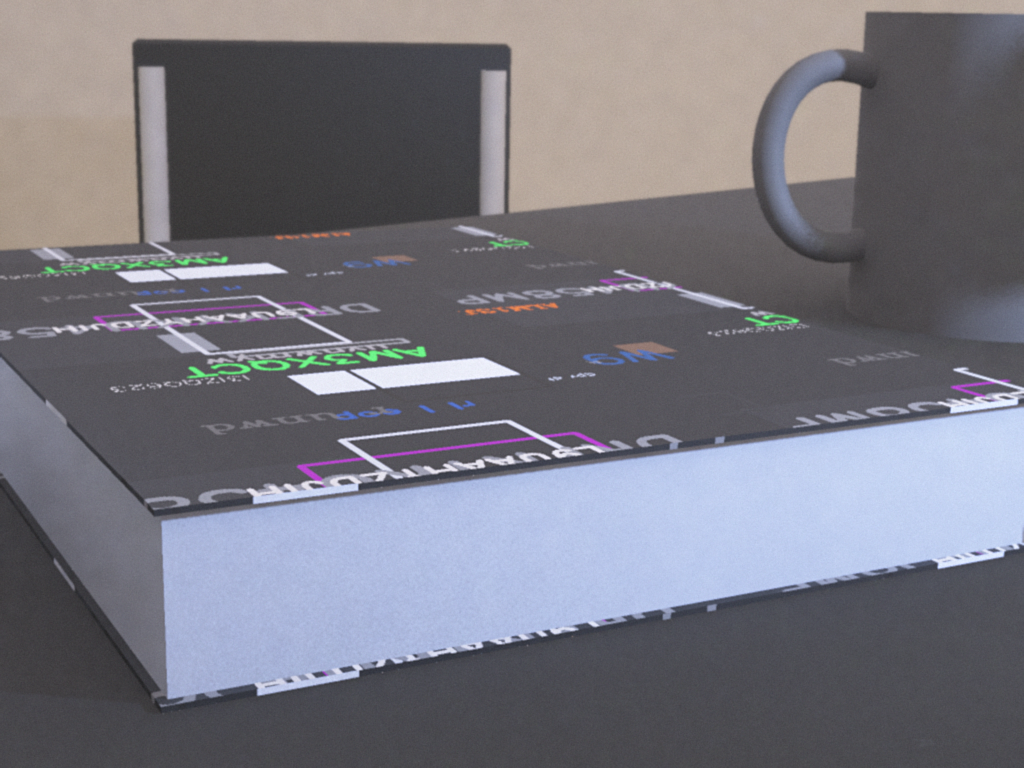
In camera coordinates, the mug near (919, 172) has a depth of 18.9 inches.
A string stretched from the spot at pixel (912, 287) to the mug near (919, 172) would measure 1.4 inches.
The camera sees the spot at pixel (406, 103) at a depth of 71.7 inches.
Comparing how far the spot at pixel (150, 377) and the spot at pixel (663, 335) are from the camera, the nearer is the spot at pixel (150, 377).
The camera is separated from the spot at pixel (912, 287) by 19.2 inches.
